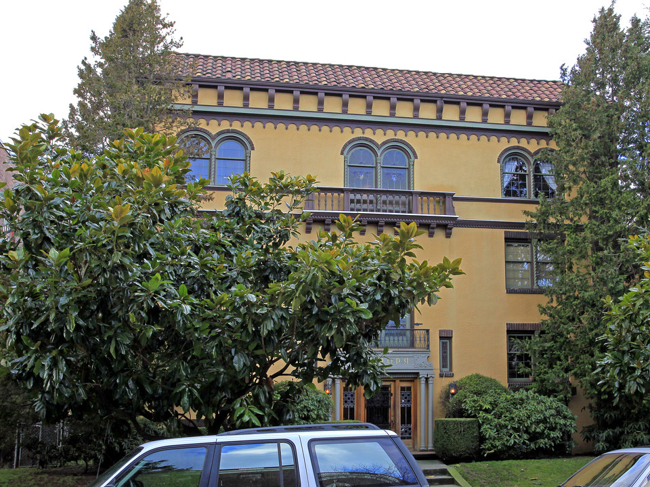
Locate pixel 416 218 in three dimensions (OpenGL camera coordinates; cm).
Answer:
(273, 76, -1930)

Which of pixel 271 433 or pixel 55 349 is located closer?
pixel 271 433

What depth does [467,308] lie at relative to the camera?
1957 centimetres

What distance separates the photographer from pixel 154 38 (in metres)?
17.0

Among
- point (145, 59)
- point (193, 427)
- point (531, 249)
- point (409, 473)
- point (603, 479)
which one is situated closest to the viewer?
point (409, 473)

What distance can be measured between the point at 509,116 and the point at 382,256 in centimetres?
1384

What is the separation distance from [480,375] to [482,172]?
21.4 feet

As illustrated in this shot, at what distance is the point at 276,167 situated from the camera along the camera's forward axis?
65.6ft

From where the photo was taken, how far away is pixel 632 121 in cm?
1808

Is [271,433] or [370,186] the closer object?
[271,433]

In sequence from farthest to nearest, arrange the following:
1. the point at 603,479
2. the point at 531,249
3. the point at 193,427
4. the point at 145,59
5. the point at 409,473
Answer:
the point at 531,249, the point at 145,59, the point at 193,427, the point at 603,479, the point at 409,473

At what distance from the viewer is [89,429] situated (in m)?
13.4

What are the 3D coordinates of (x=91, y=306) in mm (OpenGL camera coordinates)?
(-3009, -806, -8385)

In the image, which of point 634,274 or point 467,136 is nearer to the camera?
point 634,274

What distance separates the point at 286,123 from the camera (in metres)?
20.3

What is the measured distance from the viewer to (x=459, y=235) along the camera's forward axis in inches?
789

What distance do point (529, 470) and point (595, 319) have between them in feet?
14.3

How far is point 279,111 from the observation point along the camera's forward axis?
2018 cm

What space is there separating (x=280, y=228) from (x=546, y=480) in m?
8.71

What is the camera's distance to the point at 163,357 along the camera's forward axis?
389 inches

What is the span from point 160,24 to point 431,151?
8991mm

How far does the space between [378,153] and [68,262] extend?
13.7 m

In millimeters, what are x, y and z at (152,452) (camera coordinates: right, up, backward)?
(-1719, -2084, -6465)
